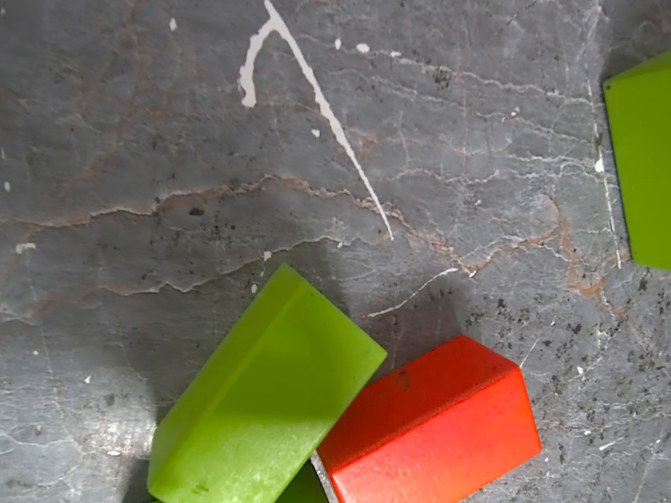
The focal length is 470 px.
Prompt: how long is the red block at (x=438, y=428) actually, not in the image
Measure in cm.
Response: 5.9 centimetres or so.

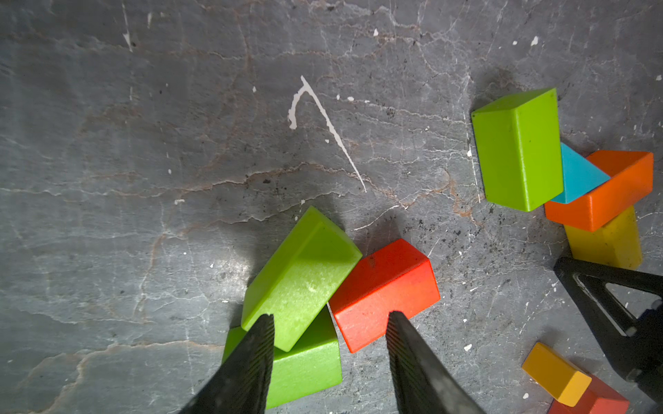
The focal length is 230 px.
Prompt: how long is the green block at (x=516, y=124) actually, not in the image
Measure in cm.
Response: 6.4 centimetres or so.

